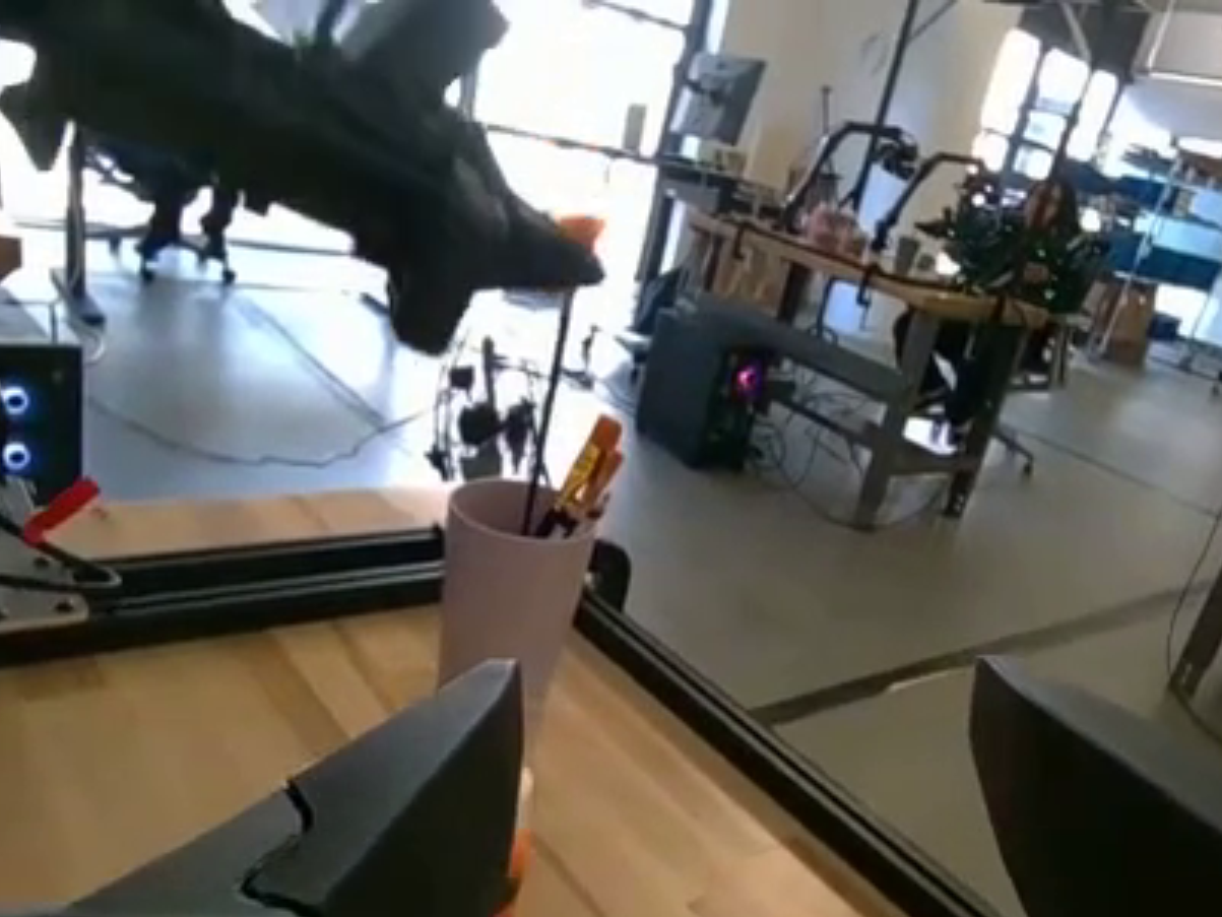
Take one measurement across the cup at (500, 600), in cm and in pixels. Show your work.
True size ~ 6.6 cm
Edges: (444, 585), (571, 619)
Size in the image = sqrt((571 - 444)**2 + (619 - 585)**2) = 131 px
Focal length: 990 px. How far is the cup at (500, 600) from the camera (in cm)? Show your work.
Distance = focal length * true size / size in the image = 990 * 6.6 / 131 = 49.9 cm
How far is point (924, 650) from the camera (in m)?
2.673
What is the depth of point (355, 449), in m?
3.007
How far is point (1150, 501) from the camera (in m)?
4.445
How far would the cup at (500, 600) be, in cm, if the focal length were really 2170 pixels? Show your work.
Distance = focal length * true size / size in the image = 2170 * 6.6 / 131 = 109.3 cm
